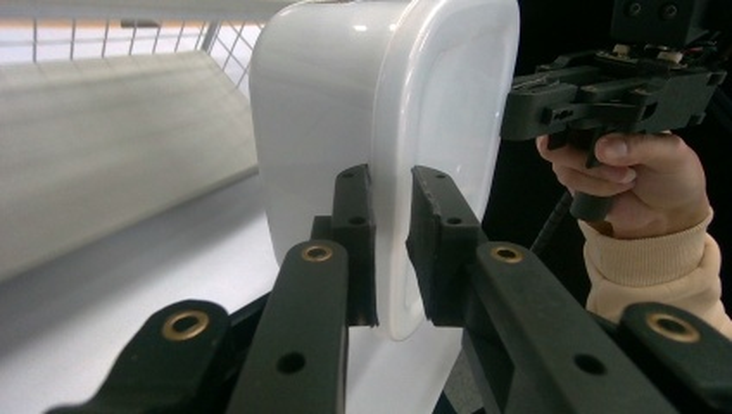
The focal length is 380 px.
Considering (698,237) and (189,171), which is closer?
(698,237)

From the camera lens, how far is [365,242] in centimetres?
8.1

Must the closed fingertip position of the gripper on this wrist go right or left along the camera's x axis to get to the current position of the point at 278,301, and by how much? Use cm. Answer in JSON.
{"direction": "left", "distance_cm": 1.9}

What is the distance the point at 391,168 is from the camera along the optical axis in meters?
0.116

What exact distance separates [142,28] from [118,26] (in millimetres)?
24

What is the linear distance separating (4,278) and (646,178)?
38.9 cm

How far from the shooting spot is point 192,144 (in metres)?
0.342

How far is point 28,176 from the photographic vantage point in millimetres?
248

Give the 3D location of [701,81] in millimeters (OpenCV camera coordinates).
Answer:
(175, -66, 194)

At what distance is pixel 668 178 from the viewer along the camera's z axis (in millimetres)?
226

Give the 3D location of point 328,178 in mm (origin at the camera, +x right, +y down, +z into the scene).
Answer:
(-15, -11, 148)

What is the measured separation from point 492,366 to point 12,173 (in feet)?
1.031

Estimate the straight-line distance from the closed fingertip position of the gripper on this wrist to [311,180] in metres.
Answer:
0.055

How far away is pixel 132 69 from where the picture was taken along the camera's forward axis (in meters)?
0.345

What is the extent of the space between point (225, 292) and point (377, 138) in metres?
0.240

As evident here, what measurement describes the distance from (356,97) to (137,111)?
0.288m

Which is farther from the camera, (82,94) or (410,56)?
(82,94)

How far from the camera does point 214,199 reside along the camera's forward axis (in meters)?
0.344

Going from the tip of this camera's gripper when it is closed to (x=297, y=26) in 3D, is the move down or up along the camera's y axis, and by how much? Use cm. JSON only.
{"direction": "up", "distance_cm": 6.1}

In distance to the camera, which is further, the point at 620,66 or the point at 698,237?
the point at 698,237

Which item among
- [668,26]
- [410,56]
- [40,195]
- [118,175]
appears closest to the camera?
[410,56]

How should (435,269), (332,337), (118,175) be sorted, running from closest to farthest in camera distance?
(332,337) < (435,269) < (118,175)

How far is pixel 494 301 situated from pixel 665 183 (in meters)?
0.233

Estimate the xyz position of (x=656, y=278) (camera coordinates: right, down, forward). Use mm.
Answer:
(219, 54, 280)

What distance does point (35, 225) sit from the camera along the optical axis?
0.237 m

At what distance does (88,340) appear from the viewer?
0.768ft

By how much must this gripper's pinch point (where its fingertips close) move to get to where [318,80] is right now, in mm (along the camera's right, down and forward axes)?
(-21, -39, 20)
